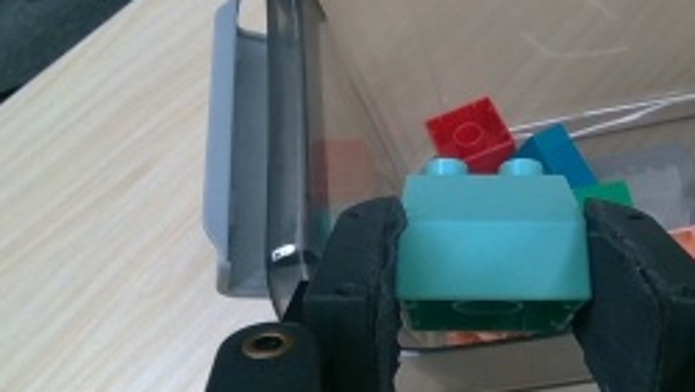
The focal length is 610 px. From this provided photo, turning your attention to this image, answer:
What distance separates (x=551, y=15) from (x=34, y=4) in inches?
58.92

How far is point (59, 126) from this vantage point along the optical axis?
0.371 meters

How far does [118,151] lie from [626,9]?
28.2cm

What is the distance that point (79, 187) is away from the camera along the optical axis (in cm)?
34.4

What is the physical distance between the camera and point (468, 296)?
9.2cm

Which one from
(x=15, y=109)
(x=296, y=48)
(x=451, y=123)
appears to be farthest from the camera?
(x=15, y=109)

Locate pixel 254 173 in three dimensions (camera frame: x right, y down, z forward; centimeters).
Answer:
(-2.3, -0.5, 15.9)

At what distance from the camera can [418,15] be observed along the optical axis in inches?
12.60

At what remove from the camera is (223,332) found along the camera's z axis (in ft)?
0.910

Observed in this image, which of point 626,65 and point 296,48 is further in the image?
point 626,65

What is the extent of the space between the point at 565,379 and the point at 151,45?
347mm

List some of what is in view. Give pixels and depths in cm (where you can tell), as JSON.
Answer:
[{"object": "blue brick", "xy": [554, 148], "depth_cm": 23.1}, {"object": "red brick", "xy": [471, 134], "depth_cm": 26.2}, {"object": "clear bin", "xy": [279, 95]}]

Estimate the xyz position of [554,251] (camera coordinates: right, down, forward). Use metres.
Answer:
(0.033, 0.009, 0.092)

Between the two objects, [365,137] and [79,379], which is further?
[79,379]

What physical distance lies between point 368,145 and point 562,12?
0.160 meters

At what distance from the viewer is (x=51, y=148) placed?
36.4 cm

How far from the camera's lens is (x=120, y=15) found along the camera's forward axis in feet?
1.333

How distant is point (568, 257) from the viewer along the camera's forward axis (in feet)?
0.299
